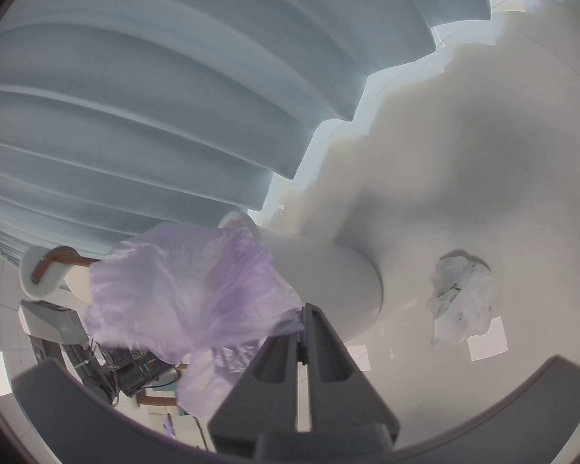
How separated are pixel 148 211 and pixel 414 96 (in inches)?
31.13

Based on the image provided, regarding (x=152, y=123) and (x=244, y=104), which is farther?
(x=244, y=104)

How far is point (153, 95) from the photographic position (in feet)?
0.803

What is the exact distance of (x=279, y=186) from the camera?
591 mm

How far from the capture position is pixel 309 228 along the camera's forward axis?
0.454 meters

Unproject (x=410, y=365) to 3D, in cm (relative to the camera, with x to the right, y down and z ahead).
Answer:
(18.4, 21.7, 21.9)

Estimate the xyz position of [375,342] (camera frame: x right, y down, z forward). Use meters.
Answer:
(0.148, 0.200, 0.281)

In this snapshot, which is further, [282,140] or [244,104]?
[282,140]

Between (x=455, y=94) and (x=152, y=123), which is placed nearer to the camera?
(x=455, y=94)

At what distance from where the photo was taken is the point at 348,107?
330mm

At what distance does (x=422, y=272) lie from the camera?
0.779 feet

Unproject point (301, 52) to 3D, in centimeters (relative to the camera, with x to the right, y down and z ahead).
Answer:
(1.3, -30.2, 22.7)

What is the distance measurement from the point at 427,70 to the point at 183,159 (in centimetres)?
60.5

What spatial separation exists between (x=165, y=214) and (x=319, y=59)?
2.053ft

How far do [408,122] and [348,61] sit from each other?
0.185m

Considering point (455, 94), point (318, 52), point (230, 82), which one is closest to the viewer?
point (455, 94)

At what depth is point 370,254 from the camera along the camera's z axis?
0.323 metres

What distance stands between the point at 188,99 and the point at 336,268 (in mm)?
404

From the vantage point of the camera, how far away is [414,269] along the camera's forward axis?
250mm

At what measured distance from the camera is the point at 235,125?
13.93 inches

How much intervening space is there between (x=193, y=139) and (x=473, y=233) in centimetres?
51.7

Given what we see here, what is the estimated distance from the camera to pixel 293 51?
0.723ft

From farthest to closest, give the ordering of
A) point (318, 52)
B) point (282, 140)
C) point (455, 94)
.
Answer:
point (282, 140), point (318, 52), point (455, 94)
